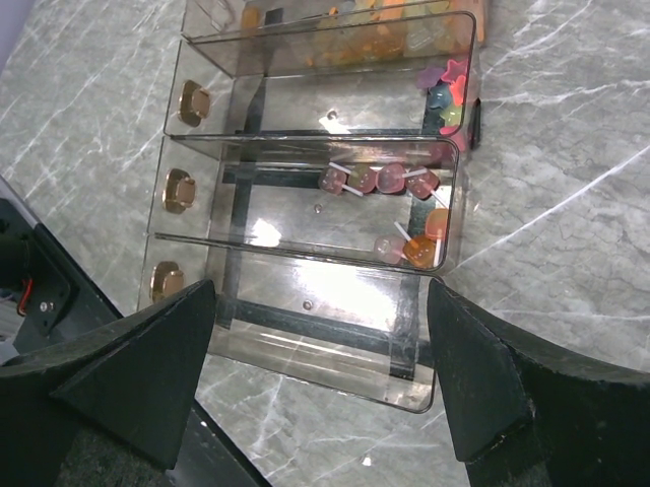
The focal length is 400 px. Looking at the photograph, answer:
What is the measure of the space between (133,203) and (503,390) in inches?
16.52

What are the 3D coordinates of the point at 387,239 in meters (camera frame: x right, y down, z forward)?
(0.040, -0.001, 0.295)

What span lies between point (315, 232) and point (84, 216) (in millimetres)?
291

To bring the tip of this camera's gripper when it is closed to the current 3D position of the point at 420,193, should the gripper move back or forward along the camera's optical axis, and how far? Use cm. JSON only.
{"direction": "forward", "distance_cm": 13.9}

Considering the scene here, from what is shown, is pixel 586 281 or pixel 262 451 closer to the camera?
pixel 586 281

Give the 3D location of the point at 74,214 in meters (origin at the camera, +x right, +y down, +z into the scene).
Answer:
(-0.295, -0.031, 0.453)

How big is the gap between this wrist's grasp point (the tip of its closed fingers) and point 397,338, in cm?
15.8

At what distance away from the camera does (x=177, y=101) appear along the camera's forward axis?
32.4 cm

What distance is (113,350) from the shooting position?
83 millimetres

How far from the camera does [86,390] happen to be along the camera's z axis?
7.2 cm

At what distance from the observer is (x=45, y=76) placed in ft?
1.663

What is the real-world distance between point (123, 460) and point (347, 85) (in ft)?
1.002

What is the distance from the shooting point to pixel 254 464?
1.068 ft

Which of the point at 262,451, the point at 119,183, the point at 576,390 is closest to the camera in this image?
the point at 576,390

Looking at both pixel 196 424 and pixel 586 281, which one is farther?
pixel 196 424

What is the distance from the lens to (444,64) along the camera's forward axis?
0.296 meters

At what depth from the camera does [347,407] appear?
299mm

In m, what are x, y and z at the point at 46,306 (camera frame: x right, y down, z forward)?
(-0.316, 0.072, 0.436)

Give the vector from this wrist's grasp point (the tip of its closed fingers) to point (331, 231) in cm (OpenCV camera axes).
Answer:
(0.4, -2.6, 17.0)

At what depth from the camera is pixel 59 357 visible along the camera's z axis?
77mm

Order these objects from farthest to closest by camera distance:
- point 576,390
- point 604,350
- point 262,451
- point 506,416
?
point 262,451, point 604,350, point 506,416, point 576,390

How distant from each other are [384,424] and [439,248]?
0.133m

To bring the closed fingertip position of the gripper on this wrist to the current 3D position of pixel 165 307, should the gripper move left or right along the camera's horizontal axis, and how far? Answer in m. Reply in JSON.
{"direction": "left", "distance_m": 0.042}

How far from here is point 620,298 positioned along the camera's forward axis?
9.40 inches

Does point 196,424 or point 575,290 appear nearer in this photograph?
point 575,290

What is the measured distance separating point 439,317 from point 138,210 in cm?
37.1

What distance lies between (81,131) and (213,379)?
13.16 inches
